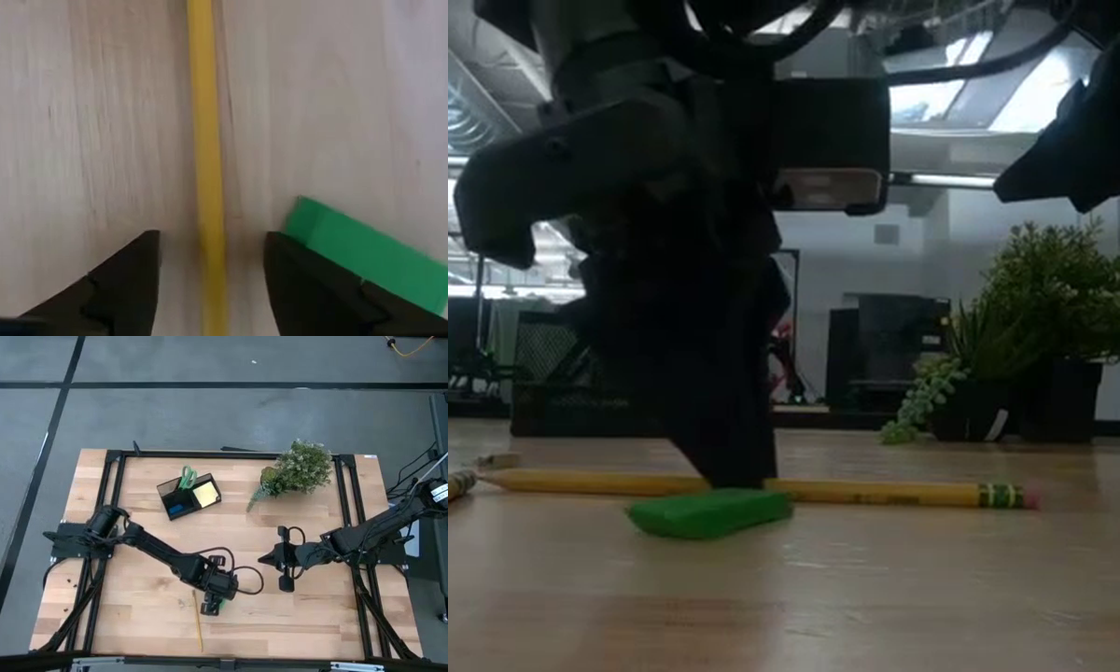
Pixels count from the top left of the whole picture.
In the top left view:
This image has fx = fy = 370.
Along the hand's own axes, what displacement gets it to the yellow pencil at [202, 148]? left by 0.00 metres; up by 0.03 metres; back by 0.00 metres
